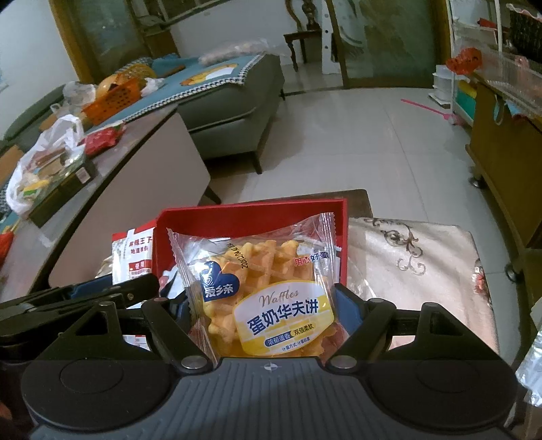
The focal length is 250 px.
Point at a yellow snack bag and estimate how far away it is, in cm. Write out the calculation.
Position in the image: (260, 293)
Opposite edges: (188, 298), (333, 282)
Size in pixels = √((333 - 188)² + (298 - 282)²) = 146 px
Physical size ≈ 7.4 cm
Depth = focal length × physical size / size in pixels = 250 × 7.4 / 146 = 12.7 cm
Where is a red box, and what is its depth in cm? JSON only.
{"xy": [243, 219], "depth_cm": 36.0}
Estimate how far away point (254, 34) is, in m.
2.256
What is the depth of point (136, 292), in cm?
14.9
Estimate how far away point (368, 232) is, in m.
0.346
